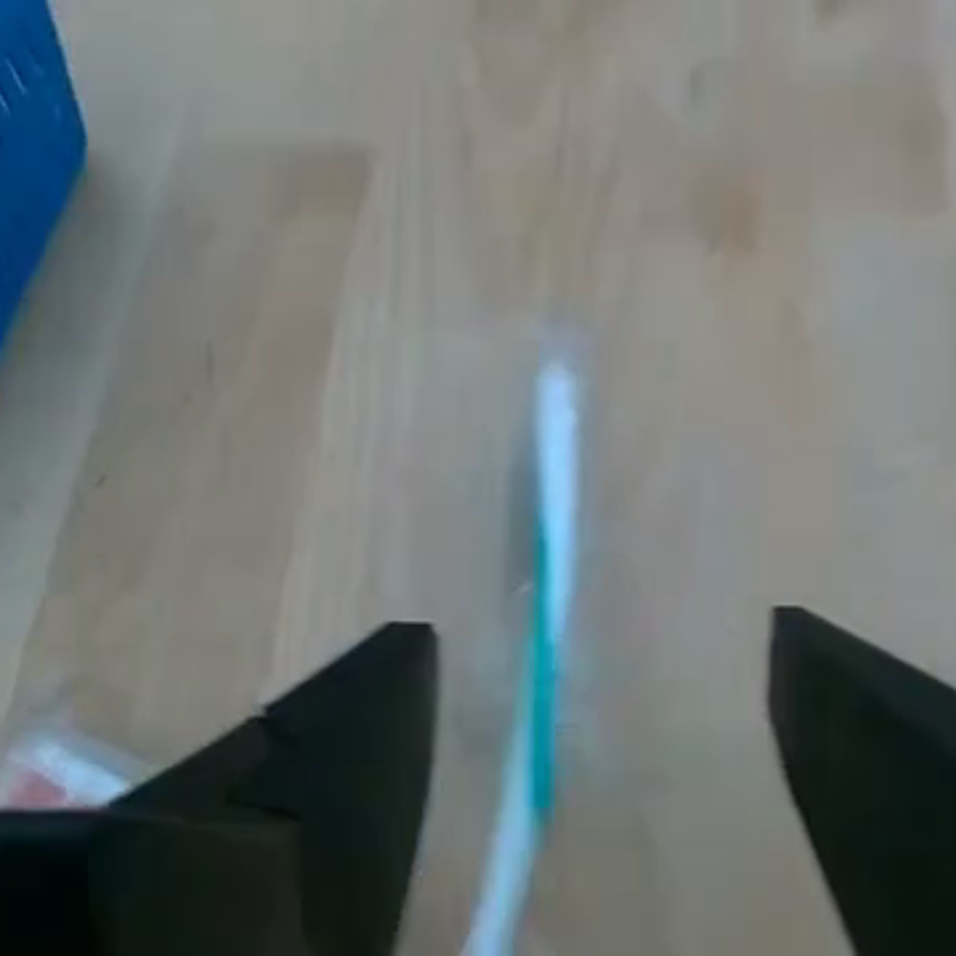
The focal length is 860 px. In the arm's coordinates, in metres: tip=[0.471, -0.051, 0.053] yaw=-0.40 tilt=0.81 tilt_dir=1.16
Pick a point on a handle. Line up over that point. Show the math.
Handle: at (545, 651)
Spot straight below the gripper: (571, 725)
Offset right in the image ≈ -0.005 m
Offset up in the image ≈ 0.013 m
Image right, in the arm's axes = (cos(yaw), sin(yaw)) = (cos(-0.40), sin(-0.40)) = (0.921, -0.389)
Image up, in the arm's axes = (-sin(yaw), cos(yaw)) = (0.389, 0.921)
Move = offset right * image right + offset up * image up = -0.005 * (0.921, -0.389) + 0.013 * (0.389, 0.921) = (0.000, 0.014) m
Target = tip + move = (0.471, -0.051) + (0.000, 0.014) = (0.471, -0.037) m
Distance to move = sqrt(0.000^2 + 0.014^2) = 0.014 m
Lined up already (within 0.02 m)? 0.014 < 0.02, so yes
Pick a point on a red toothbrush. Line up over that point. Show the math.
Red toothbrush: at (62, 771)
Spot straight below the gripper: (571, 725)
Offset right in the image ≈ -0.094 m
Offset up in the image ≈ -0.008 m
Image right, in the arm's axes = (cos(yaw), sin(yaw)) = (cos(-0.40), sin(-0.40)) = (0.921, -0.389)
Image up, in the arm's axes = (-sin(yaw), cos(yaw)) = (0.389, 0.921)
Move = offset right * image right + offset up * image up = -0.094 * (0.921, -0.389) + (-0.008) * (0.389, 0.921) = (-0.090, 0.029) m
Target = tip + move = (0.471, -0.051) + (-0.090, 0.029) = (0.381, -0.022) m
Distance to move = sqrt((-0.090)^2 + 0.029^2) = 0.095 m
Lined up already (within 0.02 m)? 0.095 >= 0.02, so no
